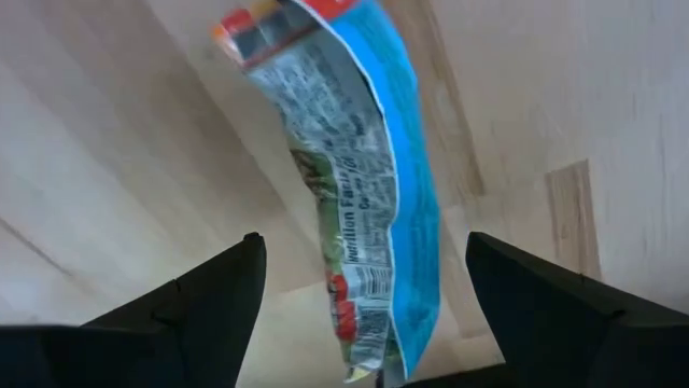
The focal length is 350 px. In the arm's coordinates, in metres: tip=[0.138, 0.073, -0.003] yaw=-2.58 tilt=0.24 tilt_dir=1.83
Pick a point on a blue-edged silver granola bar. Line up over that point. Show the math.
Blue-edged silver granola bar: pixel (370, 205)
Where the gripper would land: (377, 253)
Error right in the picture ≈ -0.003 m
Error up in the picture ≈ 0.025 m
Picture right, in the arm's axes = (cos(yaw), sin(yaw)) = (cos(-2.58), sin(-2.58)) = (-0.846, -0.533)
Picture up, in the arm's axes = (-sin(yaw), cos(yaw)) = (0.533, -0.846)
Move = error right × picture right + error up × picture up = -0.003 × (-0.846, -0.533) + 0.025 × (0.533, -0.846) = (0.016, -0.020) m
New position = tip + move = (0.138, 0.073) + (0.016, -0.020) = (0.154, 0.053) m
Length of the move = √(0.016² + (-0.020)²) = 0.026 m
Lined up before moving (within 0.02 m)? 0.026 ≥ 0.02, so no
